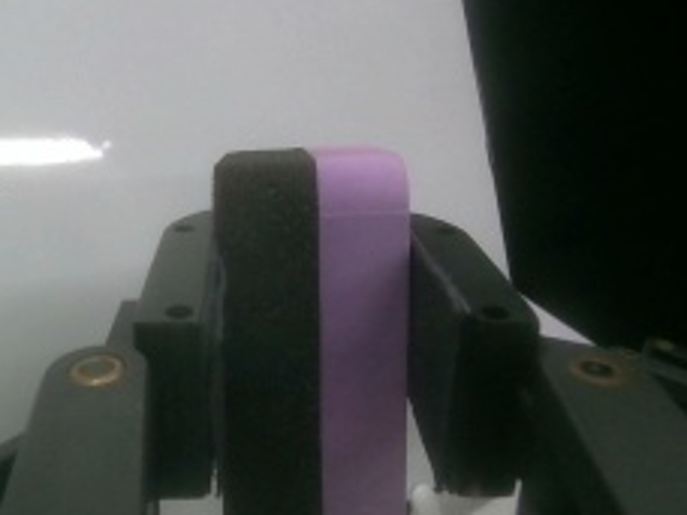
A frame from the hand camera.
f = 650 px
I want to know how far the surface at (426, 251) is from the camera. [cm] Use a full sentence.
Seen from the camera, the surface at (426, 251) lies at a depth of 9.4 centimeters.
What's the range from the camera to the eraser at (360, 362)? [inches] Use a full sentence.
The camera is separated from the eraser at (360, 362) by 3.8 inches.
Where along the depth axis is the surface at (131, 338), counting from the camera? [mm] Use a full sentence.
From the viewpoint of this photo, the surface at (131, 338) is 81 millimeters away.
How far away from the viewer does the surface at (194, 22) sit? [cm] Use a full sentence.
The depth of the surface at (194, 22) is 20.9 centimeters.
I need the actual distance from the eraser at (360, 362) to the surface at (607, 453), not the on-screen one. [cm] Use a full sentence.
Measured point to point, the eraser at (360, 362) and the surface at (607, 453) are 4.0 centimeters apart.
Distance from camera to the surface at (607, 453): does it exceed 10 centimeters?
no
